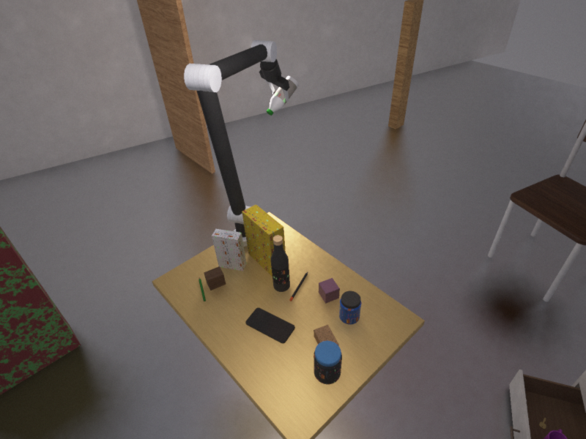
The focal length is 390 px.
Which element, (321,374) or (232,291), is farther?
(232,291)

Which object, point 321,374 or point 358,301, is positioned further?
point 358,301

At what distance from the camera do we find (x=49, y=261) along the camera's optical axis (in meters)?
2.501

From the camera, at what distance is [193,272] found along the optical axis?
4.801ft

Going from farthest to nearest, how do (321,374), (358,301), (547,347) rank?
(547,347), (358,301), (321,374)

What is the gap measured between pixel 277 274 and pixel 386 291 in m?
1.095

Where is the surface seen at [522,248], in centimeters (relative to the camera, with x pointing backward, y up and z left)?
(-243.2, -18.0, -142.8)

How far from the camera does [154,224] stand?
107.94 inches

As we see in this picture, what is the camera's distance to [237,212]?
4.782ft

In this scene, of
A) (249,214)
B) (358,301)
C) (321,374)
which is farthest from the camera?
(249,214)

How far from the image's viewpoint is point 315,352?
1.074 metres

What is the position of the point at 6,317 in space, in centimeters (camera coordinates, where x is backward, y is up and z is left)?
(-168.1, -42.3, 123.3)

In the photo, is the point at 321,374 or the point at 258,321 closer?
the point at 321,374

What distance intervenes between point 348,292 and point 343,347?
168mm

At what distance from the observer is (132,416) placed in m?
1.741

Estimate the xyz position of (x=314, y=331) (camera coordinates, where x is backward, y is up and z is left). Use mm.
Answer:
(-1211, -348, -67)

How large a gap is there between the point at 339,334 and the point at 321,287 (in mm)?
167

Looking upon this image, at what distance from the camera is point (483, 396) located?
5.739 ft

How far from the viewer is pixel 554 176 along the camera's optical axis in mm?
2215

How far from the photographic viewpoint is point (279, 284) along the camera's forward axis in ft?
4.433

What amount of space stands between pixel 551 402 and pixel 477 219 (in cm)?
125.0

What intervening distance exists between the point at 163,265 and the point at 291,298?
135.2 centimetres

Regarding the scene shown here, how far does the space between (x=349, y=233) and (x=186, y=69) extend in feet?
5.722
